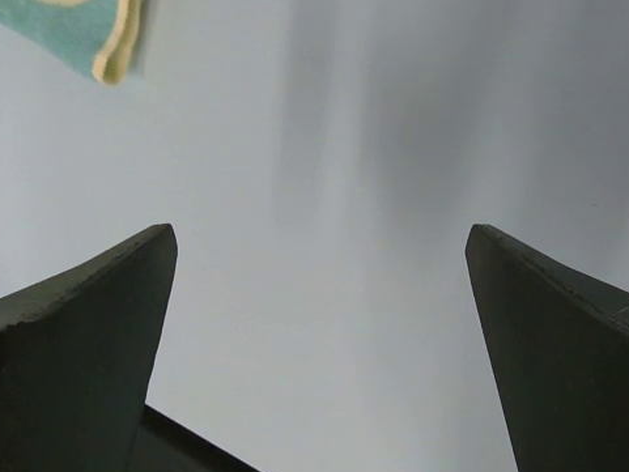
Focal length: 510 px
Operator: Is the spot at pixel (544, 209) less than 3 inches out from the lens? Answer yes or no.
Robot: No.
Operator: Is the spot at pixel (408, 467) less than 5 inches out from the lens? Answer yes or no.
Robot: No.
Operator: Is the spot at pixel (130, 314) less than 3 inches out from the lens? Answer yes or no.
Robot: No.
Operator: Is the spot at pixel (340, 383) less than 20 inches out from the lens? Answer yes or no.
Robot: Yes.
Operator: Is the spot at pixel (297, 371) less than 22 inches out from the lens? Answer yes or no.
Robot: Yes.
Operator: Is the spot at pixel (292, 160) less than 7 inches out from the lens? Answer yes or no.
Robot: No.
